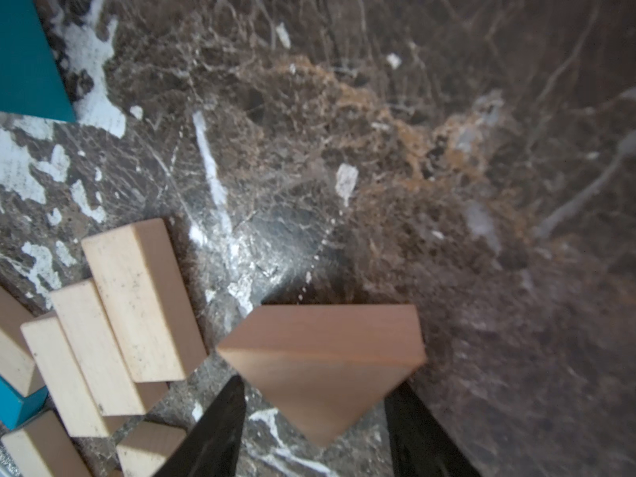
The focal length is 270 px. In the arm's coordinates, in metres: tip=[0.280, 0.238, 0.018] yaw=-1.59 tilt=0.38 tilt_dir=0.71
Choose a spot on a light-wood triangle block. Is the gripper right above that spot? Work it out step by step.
Light-wood triangle block: at (322, 358)
Spot straight below the gripper: (315, 392)
Error right in the picture ≈ 0.006 m
Error up in the picture ≈ 0.026 m
Picture right, in the arm's axes = (cos(yaw), sin(yaw)) = (cos(-1.59), sin(-1.59)) = (-0.019, -1.000)
Picture up, in the arm's axes = (-sin(yaw), cos(yaw)) = (1.000, -0.019)
Move = error right * picture right + error up * picture up = 0.006 * (-0.019, -1.000) + 0.026 * (1.000, -0.019) = (0.026, -0.006) m
Target = tip + move = (0.280, 0.238) + (0.026, -0.006) = (0.306, 0.232) m
Distance to move = sqrt(0.026^2 + (-0.006)^2) = 0.027 m
Lined up (within 0.02 m)? 0.027 >= 0.02, so no
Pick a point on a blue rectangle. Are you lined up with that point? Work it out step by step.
Blue rectangle: at (12, 408)
Spot straight below the gripper: (315, 392)
Error right in the picture ≈ -0.172 m
Error up in the picture ≈ -0.046 m
Picture right, in the arm's axes = (cos(yaw), sin(yaw)) = (cos(-1.59), sin(-1.59)) = (-0.019, -1.000)
Picture up, in the arm's axes = (-sin(yaw), cos(yaw)) = (1.000, -0.019)
Move = error right * picture right + error up * picture up = -0.172 * (-0.019, -1.000) + (-0.046) * (1.000, -0.019) = (-0.043, 0.173) m
Target = tip + move = (0.280, 0.238) + (-0.043, 0.173) = (0.237, 0.411) m
Distance to move = sqrt((-0.043)^2 + 0.173^2) = 0.178 m
Lined up (within 0.02 m)? 0.178 >= 0.02, so no
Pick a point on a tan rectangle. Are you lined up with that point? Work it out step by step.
Tan rectangle: at (82, 418)
Spot straight below the gripper: (315, 392)
Error right in the picture ≈ -0.117 m
Error up in the picture ≈ -0.037 m
Picture right, in the arm's axes = (cos(yaw), sin(yaw)) = (cos(-1.59), sin(-1.59)) = (-0.019, -1.000)
Picture up, in the arm's axes = (-sin(yaw), cos(yaw)) = (1.000, -0.019)
Move = error right * picture right + error up * picture up = -0.117 * (-0.019, -1.000) + (-0.037) * (1.000, -0.019) = (-0.035, 0.118) m
Target = tip + move = (0.280, 0.238) + (-0.035, 0.118) = (0.245, 0.356) m
Distance to move = sqrt((-0.035)^2 + 0.118^2) = 0.123 m
Lined up (within 0.02 m)? 0.123 >= 0.02, so no
